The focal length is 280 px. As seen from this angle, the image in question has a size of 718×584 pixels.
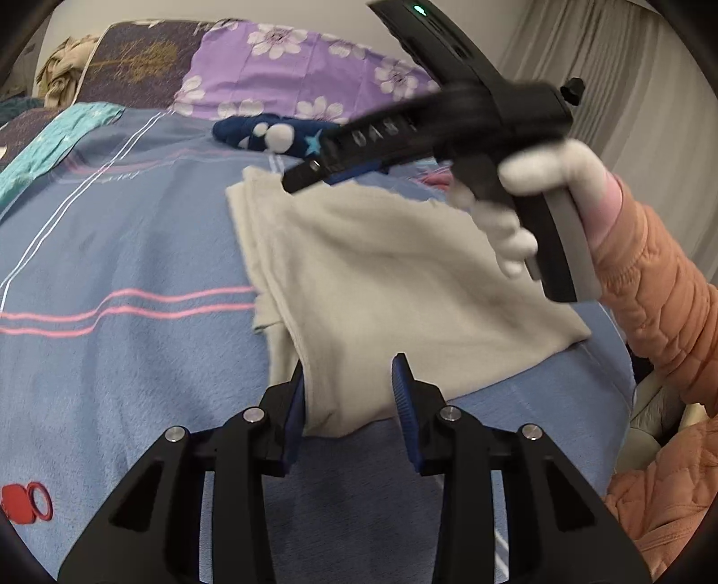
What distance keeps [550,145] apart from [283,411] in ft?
0.51

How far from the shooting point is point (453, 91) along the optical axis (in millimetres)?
85

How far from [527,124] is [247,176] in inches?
10.10

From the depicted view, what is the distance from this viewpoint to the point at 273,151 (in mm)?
498

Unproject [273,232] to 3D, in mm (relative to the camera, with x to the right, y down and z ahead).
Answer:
(-62, -45, 201)

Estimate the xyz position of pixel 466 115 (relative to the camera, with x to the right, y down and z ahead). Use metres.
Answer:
(0.044, -0.069, 0.086)

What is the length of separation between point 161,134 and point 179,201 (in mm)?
394

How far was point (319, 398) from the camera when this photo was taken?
0.11 meters

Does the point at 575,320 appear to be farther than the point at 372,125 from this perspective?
Yes

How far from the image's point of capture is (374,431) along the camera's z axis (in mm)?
127

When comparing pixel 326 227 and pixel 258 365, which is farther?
pixel 326 227

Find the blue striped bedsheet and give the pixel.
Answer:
(112, 225)

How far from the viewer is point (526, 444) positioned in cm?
5.9

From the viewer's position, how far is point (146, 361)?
0.11 meters

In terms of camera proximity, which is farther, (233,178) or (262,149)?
(262,149)

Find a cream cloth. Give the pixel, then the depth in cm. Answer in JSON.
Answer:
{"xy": [382, 279], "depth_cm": 21.2}

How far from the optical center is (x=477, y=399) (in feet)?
0.52

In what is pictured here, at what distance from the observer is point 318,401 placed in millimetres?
112

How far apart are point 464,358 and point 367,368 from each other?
7.3 cm
